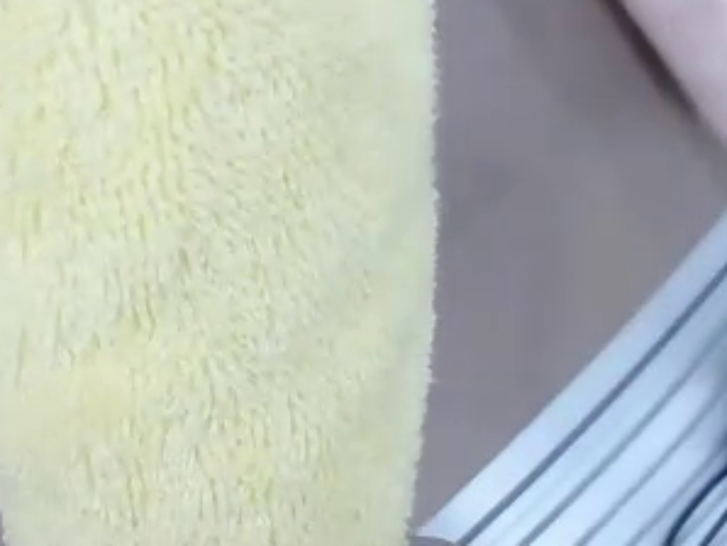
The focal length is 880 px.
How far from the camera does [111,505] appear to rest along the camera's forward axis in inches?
3.60

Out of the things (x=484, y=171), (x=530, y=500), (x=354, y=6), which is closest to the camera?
(x=354, y=6)

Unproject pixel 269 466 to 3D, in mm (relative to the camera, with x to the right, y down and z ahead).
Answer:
(-10, 21, 93)

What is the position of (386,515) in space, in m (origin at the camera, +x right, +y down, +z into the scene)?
(0.003, 0.029, 0.104)

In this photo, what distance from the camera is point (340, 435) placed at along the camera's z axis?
9.6 centimetres

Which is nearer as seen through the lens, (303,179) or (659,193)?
(303,179)

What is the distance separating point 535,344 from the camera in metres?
0.312

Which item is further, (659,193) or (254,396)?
(659,193)

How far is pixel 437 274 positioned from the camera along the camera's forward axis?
298mm

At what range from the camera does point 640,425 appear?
0.503 metres

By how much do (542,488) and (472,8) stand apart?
29.8 centimetres

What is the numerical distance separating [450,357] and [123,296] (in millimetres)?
227

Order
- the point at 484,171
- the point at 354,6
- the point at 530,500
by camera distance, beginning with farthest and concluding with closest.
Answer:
the point at 530,500, the point at 484,171, the point at 354,6

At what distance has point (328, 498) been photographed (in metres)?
0.097

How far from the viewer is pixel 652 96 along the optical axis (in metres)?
0.313

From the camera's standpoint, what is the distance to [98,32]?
7.5 cm

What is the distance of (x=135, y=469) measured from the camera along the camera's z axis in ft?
0.295

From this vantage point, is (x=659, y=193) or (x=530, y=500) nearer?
(x=659, y=193)

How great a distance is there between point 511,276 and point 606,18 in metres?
0.099

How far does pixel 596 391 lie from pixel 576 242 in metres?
0.205

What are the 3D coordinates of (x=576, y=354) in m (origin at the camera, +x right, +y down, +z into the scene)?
(0.079, 0.030, 0.317)
